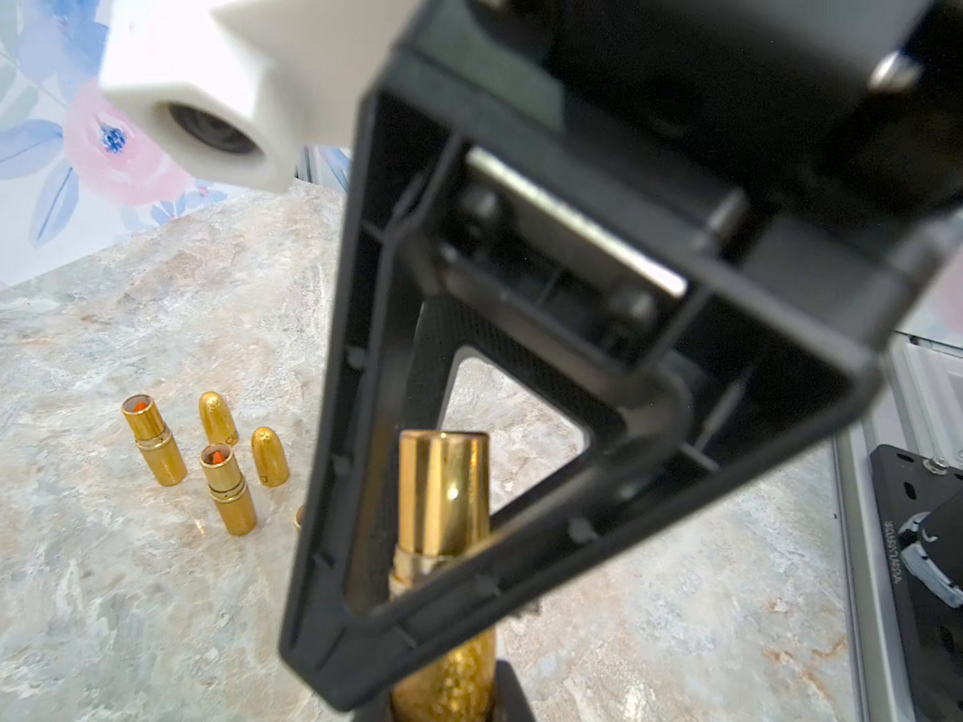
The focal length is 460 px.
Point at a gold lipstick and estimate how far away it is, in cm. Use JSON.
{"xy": [153, 438], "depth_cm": 27.5}
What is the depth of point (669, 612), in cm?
26.2
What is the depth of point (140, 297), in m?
0.44
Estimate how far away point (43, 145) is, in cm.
44.5
